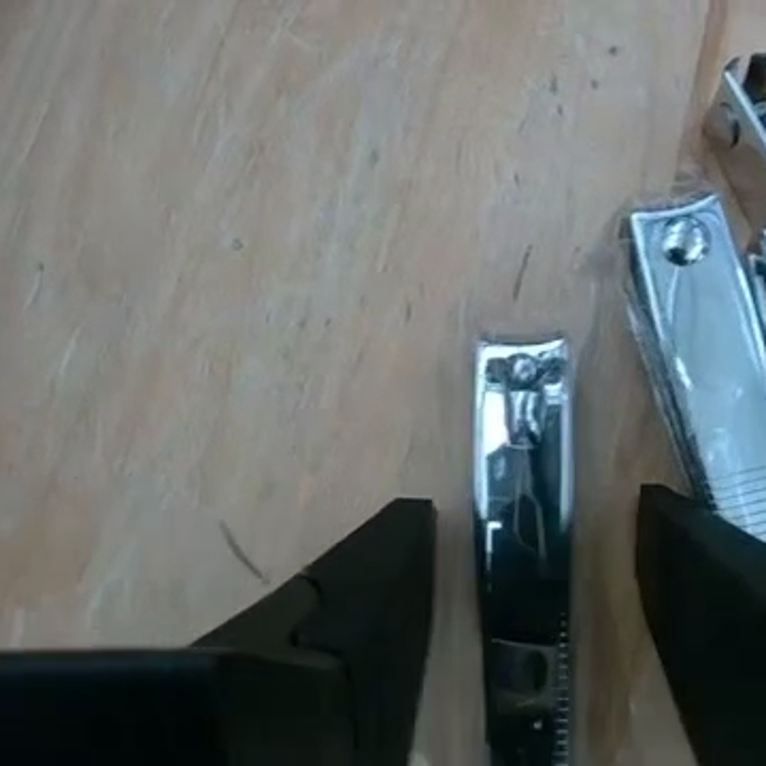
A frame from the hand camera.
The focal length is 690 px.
Range to the small shiny metal clipper at 524,460?
3.9 in
how do i move the hand so it points straight at the small shiny metal clipper at 524,460, left/right and up/down
left: 0.1 in and up: 0.5 in
